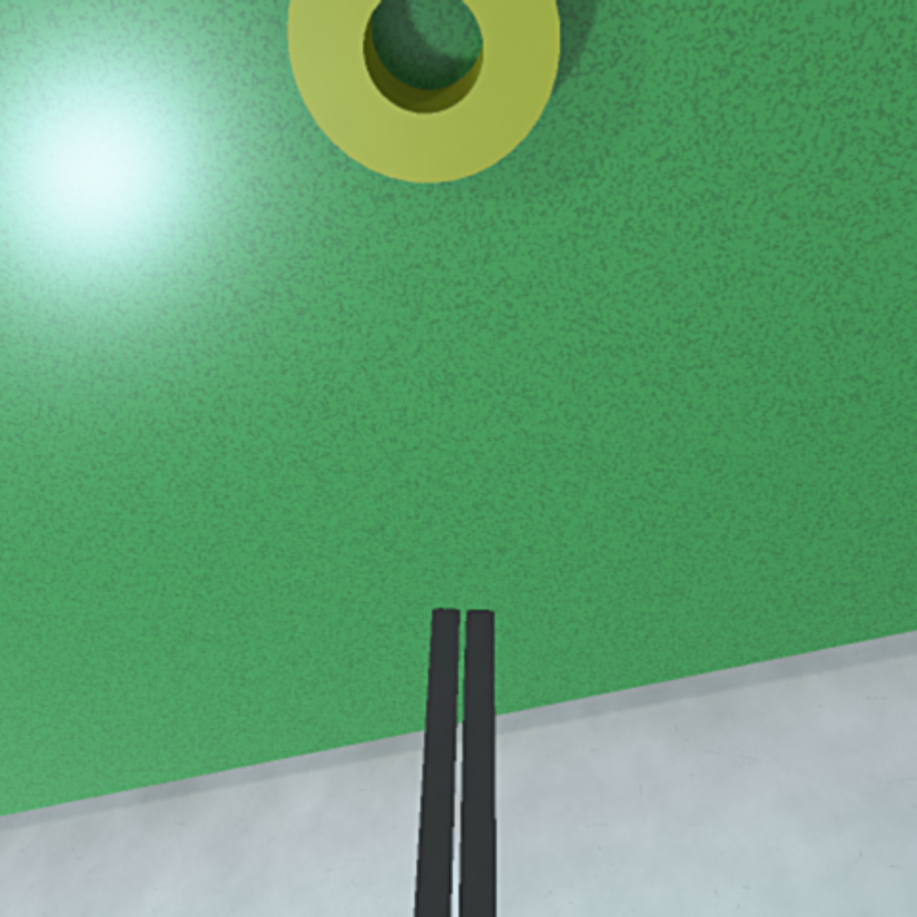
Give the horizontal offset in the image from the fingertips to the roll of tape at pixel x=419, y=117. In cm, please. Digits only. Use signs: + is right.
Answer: -1.6
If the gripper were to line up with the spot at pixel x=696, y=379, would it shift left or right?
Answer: right
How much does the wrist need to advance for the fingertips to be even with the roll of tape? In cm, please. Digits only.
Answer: 16.3
